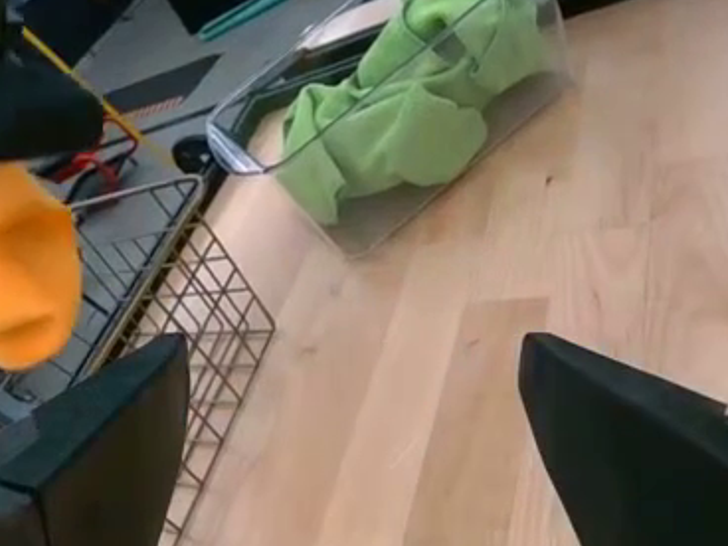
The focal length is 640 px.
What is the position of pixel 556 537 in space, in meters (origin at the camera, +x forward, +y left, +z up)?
(0.274, -0.078, -0.109)

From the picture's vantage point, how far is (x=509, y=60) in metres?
0.436

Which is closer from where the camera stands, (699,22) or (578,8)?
(699,22)

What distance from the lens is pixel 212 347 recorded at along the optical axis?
0.475 meters

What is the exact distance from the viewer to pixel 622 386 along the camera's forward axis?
0.283 feet

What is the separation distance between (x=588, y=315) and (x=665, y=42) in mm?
231

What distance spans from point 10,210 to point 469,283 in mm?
265

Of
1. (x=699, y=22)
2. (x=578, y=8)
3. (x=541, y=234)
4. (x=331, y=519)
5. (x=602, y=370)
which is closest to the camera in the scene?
(x=602, y=370)

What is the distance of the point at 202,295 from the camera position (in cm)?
51.7

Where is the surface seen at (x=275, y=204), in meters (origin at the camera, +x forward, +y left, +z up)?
(0.567, 0.080, 0.061)

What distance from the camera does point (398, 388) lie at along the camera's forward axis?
0.365m

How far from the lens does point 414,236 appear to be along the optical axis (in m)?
0.447

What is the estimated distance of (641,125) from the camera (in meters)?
0.410

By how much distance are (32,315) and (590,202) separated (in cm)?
32.8

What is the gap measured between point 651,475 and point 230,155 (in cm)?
39.8

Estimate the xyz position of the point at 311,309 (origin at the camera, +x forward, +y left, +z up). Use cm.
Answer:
(44.9, 3.8, -2.6)

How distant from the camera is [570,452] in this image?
96 millimetres

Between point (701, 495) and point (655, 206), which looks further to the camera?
point (655, 206)

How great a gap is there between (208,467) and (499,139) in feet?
0.975

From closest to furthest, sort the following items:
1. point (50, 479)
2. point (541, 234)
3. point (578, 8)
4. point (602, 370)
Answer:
point (50, 479) < point (602, 370) < point (541, 234) < point (578, 8)

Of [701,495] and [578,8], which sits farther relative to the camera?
[578,8]

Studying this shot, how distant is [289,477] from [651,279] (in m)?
0.217

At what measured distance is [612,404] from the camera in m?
0.085
